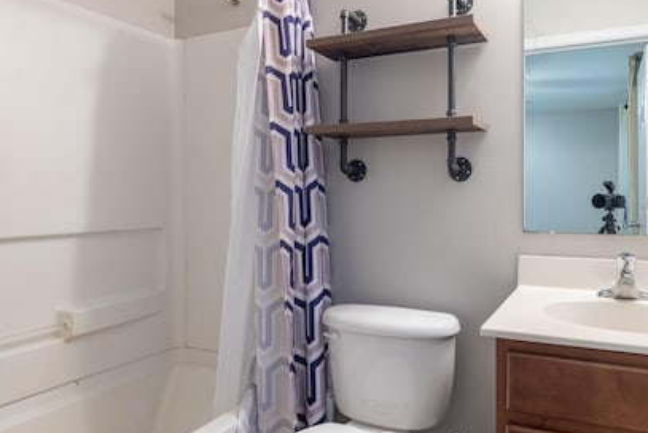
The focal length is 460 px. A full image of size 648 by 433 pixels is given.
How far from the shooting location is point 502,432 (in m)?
1.04

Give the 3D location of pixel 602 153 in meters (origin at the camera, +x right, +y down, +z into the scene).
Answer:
(0.89, -0.20, 1.35)

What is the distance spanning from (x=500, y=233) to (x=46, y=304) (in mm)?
1671

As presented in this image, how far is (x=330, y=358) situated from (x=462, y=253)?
599mm

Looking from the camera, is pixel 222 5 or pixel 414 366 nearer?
pixel 414 366

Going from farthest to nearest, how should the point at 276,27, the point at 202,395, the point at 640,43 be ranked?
the point at 202,395 > the point at 276,27 > the point at 640,43

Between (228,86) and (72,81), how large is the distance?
0.59 meters

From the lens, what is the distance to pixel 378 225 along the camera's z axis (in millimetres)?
1763

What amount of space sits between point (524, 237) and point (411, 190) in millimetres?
442

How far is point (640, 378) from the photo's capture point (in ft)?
2.90

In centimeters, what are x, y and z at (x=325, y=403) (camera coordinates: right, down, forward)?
(2, 69, 175)

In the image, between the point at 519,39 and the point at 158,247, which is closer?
the point at 519,39

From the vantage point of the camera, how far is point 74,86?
1954mm

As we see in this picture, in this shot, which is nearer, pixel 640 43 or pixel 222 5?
pixel 640 43

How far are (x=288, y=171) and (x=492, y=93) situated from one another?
766 mm

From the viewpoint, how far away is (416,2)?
1653 millimetres

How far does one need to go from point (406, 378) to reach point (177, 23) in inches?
76.7

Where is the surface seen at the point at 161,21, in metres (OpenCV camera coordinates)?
(-0.75, -0.93, 2.31)

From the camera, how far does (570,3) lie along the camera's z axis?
137 centimetres

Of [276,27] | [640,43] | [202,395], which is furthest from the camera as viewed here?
[202,395]

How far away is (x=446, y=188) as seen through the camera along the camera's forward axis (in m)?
1.61

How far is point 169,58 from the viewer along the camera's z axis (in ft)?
7.61

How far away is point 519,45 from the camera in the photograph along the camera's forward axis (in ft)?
4.80
